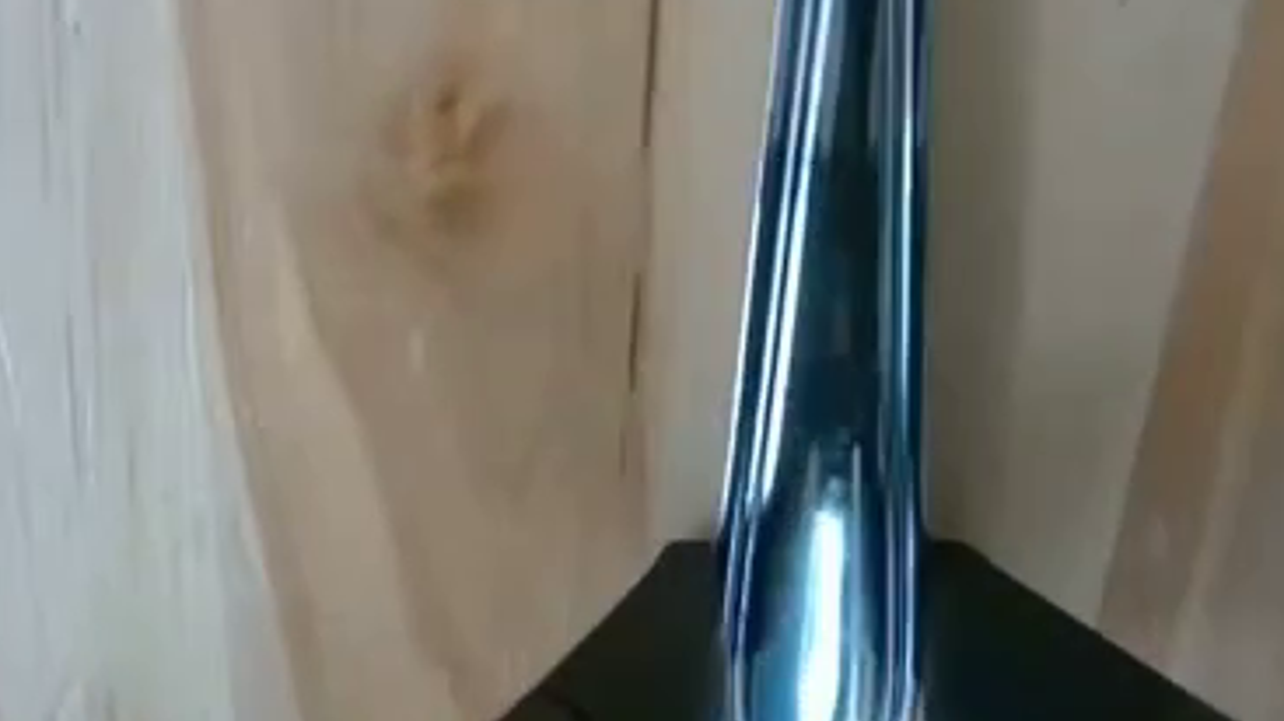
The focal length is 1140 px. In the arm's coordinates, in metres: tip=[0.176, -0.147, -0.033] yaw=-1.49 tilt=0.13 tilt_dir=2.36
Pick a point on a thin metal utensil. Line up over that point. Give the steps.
Thin metal utensil: pixel (823, 460)
Where the gripper would land: (825, 593)
Gap right in the image ≈ -0.001 m
Gap up in the image ≈ 0.017 m
Image right, in the arm's axes = (cos(yaw), sin(yaw)) = (cos(-1.49), sin(-1.49)) = (0.081, -0.997)
Image up, in the arm's axes = (-sin(yaw), cos(yaw)) = (0.997, 0.081)
Move = gap right × image right + gap up × image up = -0.001 × (0.081, -0.997) + 0.017 × (0.997, 0.081) = (0.017, 0.002) m
Goal = tip + move = (0.176, -0.147) + (0.017, 0.002) = (0.193, -0.145) m
Distance to move = √(0.017² + 0.002²) = 0.017 m
Already lined up (within 0.02 m)? 0.017 < 0.02, so yes
